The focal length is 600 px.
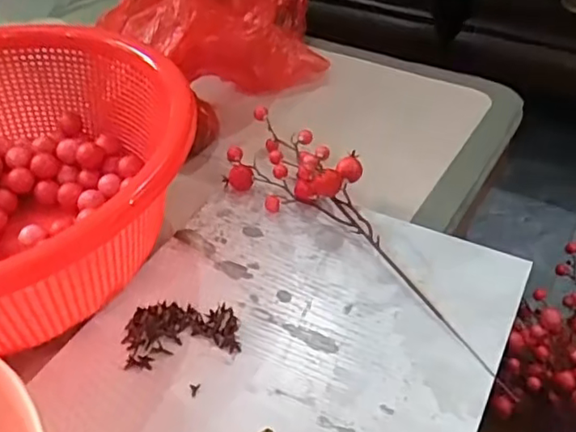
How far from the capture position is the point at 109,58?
0.533 m

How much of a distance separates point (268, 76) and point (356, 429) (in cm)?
42.8

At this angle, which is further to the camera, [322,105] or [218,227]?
[322,105]

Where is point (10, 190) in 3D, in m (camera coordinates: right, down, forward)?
(-0.243, -0.022, 0.528)

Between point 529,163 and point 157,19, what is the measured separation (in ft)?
3.335

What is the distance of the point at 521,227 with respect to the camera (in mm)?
1286

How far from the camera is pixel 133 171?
542 mm

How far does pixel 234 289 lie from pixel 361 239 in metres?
0.113

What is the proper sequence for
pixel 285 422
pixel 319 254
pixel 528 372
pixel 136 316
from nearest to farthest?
pixel 285 422 < pixel 136 316 < pixel 319 254 < pixel 528 372

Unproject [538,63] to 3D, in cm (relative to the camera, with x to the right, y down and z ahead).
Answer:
(50.1, -30.5, 121.0)

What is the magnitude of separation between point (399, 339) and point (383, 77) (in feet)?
1.241

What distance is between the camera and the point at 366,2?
1336 mm

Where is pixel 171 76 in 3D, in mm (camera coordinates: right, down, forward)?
(-91, -110, 475)

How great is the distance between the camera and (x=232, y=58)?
65.6 centimetres

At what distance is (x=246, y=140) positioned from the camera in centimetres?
60.9

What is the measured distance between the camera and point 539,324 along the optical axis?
0.652m

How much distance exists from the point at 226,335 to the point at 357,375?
95 millimetres

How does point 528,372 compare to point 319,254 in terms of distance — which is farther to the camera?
point 528,372

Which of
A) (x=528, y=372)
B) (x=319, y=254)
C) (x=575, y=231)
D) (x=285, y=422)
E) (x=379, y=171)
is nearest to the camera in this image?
(x=285, y=422)

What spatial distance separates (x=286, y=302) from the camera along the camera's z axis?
17.89 inches

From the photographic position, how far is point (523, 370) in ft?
2.117

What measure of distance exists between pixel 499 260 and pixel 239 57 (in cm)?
35.2
